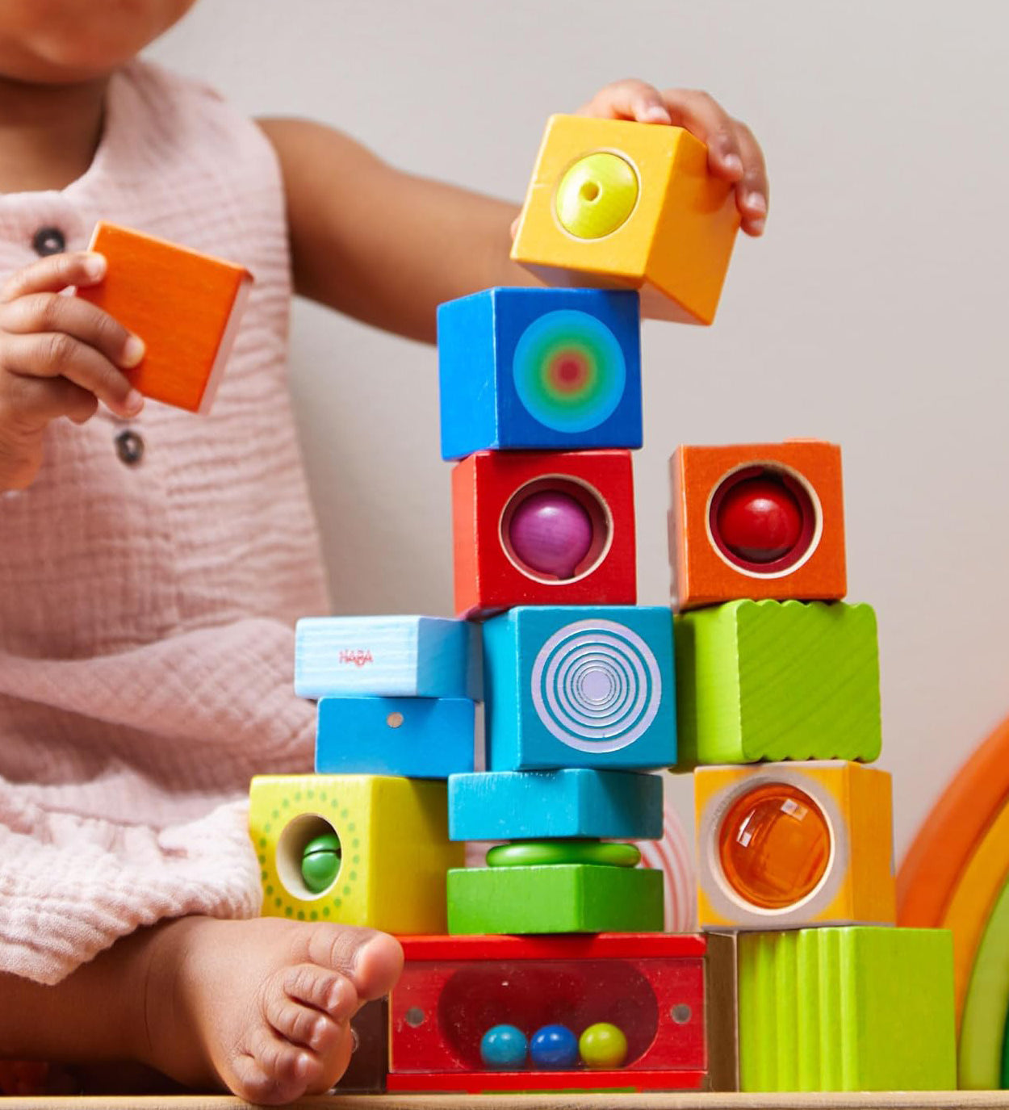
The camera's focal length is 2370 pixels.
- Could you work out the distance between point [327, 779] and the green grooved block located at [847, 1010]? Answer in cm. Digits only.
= 14.3
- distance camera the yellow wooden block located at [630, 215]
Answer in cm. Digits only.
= 59.4
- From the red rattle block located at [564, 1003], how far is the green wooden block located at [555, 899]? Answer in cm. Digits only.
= 3.0
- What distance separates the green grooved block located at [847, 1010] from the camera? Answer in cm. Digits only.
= 55.0
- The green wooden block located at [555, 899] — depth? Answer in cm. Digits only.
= 56.9
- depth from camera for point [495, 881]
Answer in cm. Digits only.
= 57.9
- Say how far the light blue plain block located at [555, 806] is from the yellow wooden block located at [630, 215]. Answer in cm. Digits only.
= 14.9
